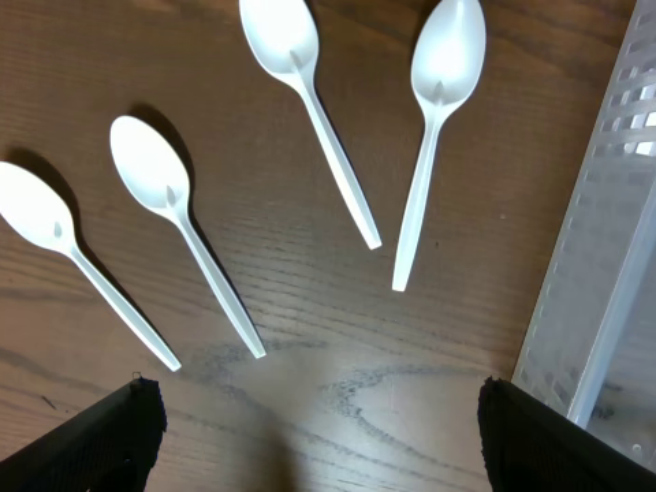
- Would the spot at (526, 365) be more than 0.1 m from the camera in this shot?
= yep
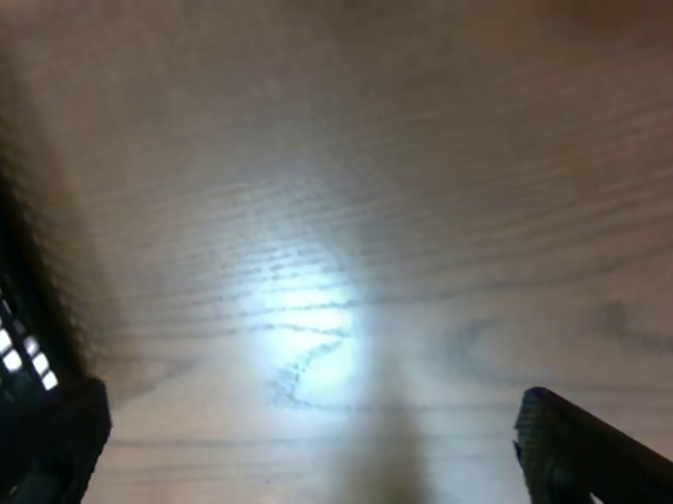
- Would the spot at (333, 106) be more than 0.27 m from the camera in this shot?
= nope
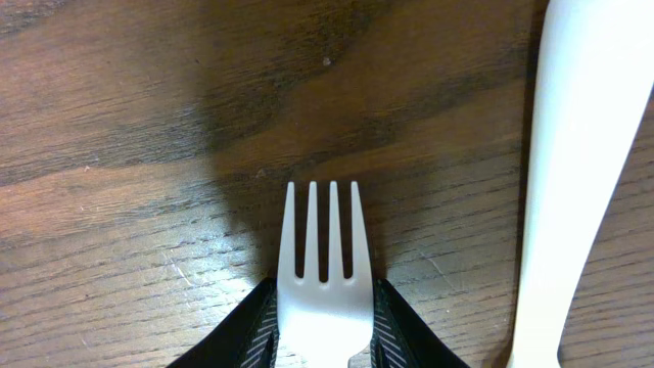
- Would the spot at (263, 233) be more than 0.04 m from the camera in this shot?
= yep
